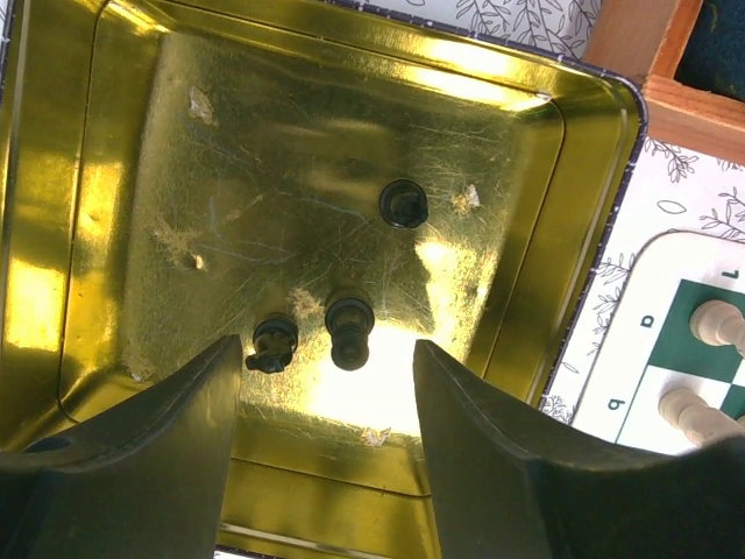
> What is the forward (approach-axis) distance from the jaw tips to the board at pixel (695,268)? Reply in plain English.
Only counting the approach direction, the board at pixel (695,268) is forward of the fingertip plane by 4.7 cm.
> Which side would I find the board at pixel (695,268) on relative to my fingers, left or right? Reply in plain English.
Relative to the end effector, the board at pixel (695,268) falls on the right.
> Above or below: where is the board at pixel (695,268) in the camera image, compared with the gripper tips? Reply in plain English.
In the camera image, the board at pixel (695,268) is above the gripper tips.
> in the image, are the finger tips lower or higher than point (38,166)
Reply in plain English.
The finger tips are lower in the image.
